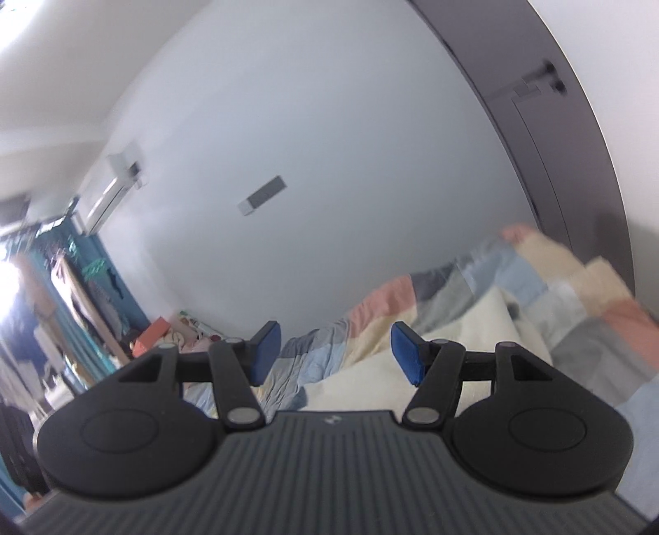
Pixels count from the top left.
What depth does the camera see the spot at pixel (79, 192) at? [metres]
It's 1.953 metres away.

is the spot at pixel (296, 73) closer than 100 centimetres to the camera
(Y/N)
N.

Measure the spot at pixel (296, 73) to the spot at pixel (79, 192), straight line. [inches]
That's roughly 84.1 inches.

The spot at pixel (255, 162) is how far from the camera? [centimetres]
The depth is 175.8 centimetres.

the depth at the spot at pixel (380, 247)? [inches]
Roughly 70.8 inches.

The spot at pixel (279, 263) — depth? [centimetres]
About 193.8 centimetres.

